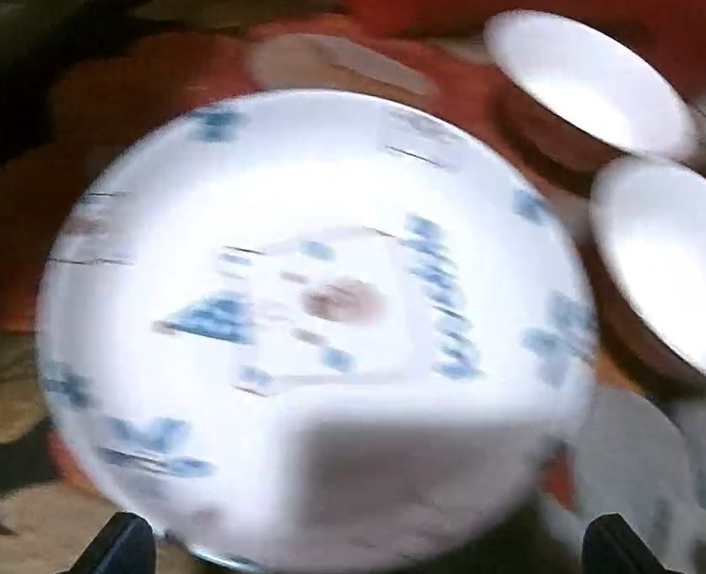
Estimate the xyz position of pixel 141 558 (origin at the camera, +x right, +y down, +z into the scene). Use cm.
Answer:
(-4.7, 5.7, 9.4)

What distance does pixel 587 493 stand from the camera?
0.564 ft

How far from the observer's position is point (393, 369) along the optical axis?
0.18 metres

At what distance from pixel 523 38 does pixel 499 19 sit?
0.07 m

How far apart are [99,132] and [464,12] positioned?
228mm

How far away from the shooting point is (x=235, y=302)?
18.8 cm

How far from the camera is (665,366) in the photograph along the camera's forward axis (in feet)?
0.56

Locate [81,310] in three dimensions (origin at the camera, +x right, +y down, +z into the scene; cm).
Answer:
(-9.4, 0.5, 16.1)

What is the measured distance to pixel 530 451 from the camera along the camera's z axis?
14.5cm

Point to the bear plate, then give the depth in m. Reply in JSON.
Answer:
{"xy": [310, 334], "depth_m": 0.185}

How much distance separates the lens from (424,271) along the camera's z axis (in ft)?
0.67

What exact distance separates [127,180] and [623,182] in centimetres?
19.8

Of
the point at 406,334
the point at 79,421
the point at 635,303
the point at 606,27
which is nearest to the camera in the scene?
the point at 79,421

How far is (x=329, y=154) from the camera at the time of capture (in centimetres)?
21.8

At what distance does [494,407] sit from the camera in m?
0.17

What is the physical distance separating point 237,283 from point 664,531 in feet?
0.66

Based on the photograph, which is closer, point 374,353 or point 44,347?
point 44,347

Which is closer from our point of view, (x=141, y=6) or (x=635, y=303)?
(x=635, y=303)
